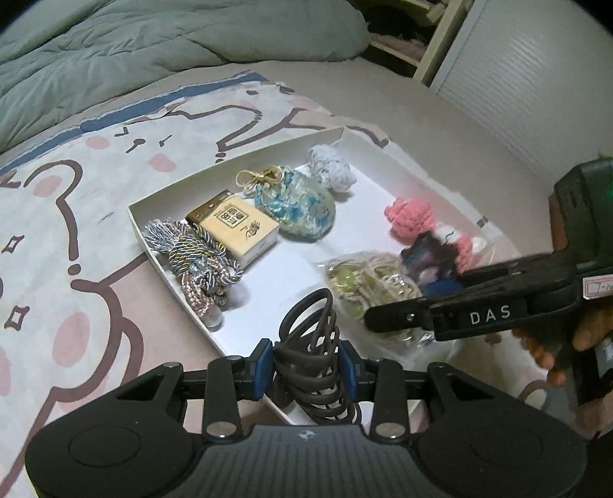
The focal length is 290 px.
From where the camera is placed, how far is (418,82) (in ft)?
2.784

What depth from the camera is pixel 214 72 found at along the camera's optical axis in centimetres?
52.8

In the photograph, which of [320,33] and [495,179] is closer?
[495,179]

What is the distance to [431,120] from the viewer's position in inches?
26.37

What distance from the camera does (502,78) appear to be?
25.78 inches

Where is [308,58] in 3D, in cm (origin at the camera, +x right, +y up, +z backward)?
(0.5, 71.2, -71.9)

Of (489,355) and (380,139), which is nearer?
(489,355)

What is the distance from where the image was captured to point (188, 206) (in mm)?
261

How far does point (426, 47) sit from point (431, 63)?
0.145 meters

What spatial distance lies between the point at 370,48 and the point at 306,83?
2.087ft

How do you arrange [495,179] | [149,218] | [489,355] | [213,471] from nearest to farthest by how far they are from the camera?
[213,471] → [149,218] → [489,355] → [495,179]

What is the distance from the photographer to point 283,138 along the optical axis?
0.395m

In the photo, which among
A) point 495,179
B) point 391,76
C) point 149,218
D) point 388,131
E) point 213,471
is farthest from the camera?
point 391,76

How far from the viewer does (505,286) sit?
113 mm

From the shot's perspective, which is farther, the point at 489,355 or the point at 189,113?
the point at 189,113

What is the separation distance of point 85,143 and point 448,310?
18.82 inches

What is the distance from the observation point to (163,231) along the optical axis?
0.217m

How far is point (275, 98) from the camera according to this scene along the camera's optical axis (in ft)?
1.507

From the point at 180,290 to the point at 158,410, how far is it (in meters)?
0.168

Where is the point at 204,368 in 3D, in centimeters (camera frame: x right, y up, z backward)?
(-7.9, -6.8, -20.2)

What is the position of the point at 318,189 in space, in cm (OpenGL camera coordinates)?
(1.3, 9.9, -30.3)

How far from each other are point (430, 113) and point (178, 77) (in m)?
0.705

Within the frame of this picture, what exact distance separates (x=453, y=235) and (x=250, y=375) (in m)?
0.275
